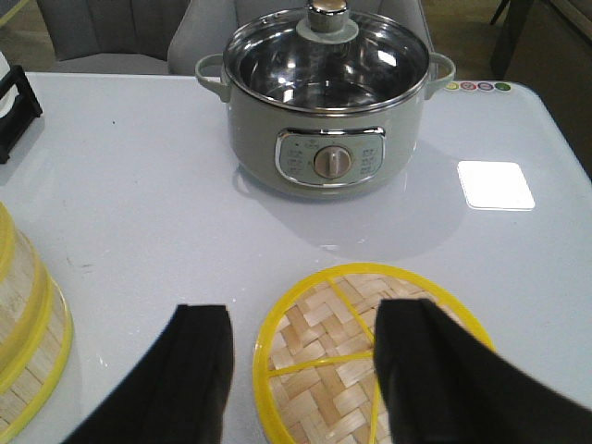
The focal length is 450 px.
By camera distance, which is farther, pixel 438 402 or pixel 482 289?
pixel 482 289

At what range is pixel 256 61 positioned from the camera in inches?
21.56

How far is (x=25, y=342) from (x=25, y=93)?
16.89 inches

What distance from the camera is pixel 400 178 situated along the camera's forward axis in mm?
604

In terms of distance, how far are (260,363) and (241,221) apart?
189 millimetres

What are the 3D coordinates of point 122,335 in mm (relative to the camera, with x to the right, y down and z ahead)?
(-164, 120, 442)

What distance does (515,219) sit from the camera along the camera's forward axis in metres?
0.555

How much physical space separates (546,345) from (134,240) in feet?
1.453

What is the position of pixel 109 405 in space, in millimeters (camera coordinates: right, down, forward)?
(-30, 32, 76)

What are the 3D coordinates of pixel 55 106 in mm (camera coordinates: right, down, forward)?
(-364, -160, 703)

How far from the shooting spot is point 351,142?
1.566ft

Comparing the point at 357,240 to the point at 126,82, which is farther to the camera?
the point at 126,82

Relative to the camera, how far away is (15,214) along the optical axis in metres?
0.549

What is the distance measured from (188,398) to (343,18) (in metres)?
0.493

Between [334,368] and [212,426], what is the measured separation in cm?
32.4

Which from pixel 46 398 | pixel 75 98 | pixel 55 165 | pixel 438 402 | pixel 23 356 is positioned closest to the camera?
pixel 438 402

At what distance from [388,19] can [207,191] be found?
1.025ft

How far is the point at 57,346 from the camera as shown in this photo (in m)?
0.407

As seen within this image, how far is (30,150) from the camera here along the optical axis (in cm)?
63.2

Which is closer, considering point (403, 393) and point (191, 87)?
point (403, 393)

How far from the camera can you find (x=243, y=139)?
1.738ft

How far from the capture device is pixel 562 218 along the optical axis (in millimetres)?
556

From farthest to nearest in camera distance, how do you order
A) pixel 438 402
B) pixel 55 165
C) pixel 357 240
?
pixel 55 165 → pixel 357 240 → pixel 438 402
